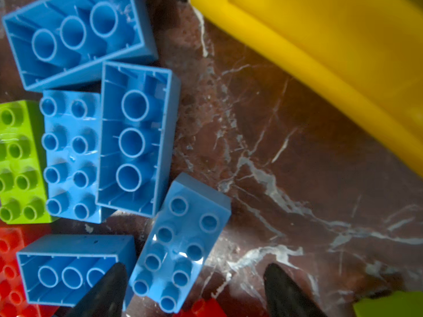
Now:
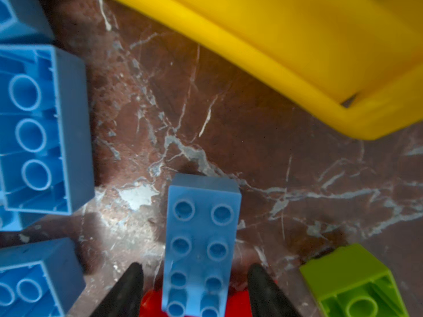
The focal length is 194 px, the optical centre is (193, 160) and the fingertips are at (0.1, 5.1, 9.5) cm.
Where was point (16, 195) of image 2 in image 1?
[104, 192]
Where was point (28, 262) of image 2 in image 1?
[104, 253]
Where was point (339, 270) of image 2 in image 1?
[401, 315]
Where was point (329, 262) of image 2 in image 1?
[387, 305]
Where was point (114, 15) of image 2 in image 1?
[212, 44]
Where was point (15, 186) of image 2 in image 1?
[105, 183]
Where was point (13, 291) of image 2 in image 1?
[82, 277]
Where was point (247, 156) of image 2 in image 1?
[316, 187]
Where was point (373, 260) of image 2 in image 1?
out of view
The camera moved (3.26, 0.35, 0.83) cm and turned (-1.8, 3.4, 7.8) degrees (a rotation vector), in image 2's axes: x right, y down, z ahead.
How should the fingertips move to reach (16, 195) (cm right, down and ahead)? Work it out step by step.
Same point in image 1: (104, 192)
Lens distortion: small
Corrected for the turn = (104, 192) rotated by (1.8, -3.4, -7.8) degrees = (95, 199)
Shift in x = 95 − 16 = 79 px
Pixels from centre = 95 − 193 = -98 px
Depth = (focal length × move right − pixels from centre × move ahead) ÷ shift = (194 × 3.26 − (-98) × 0.83) ÷ 79 = (632.44 − (-81.34)) ÷ 79 = 713.78 ÷ 79 = 9.0 cm
Right of the camera = (x − centre x) × depth ÷ focal length = (16 − 193) × 9.0 ÷ 194 = -8.2 cm
Down from the camera = (y − centre y) × depth ÷ focal length = (195 − 160) × 9.0 ÷ 194 = 1.6 cm
Offset = (right, down, depth) − fingertips = (-8.2, 1.6, 9.0) − (0.1, 5.1, 9.5) = (-8.3, -3.5, -0.5) cm
Is that point where the fingertips would close? no
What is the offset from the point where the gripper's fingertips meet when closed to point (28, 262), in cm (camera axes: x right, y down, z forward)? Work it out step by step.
Same point in image 1: (104, 253)
Lens distortion: small
Corrected for the turn = (104, 253) rotated by (1.8, -3.4, -7.8) degrees = (105, 260)
Shift in x = 105 − 28 = 77 px
Pixels from centre = 105 − 193 = -88 px
Depth = (focal length × move right − pixels from centre × move ahead) ÷ shift = (194 × 3.26 − (-88) × 0.83) ÷ 77 = (632.44 − (-73.04)) ÷ 77 = 705.48 ÷ 77 = 9.2 cm
Right of the camera ≈ -7.8 cm
Down from the camera ≈ 4.5 cm
Offset = (right, down, depth) − fingertips = (-7.8, 4.5, 9.2) − (0.1, 5.1, 9.5) = (-7.9, -0.6, -0.3) cm
Is that point where the fingertips would close? no
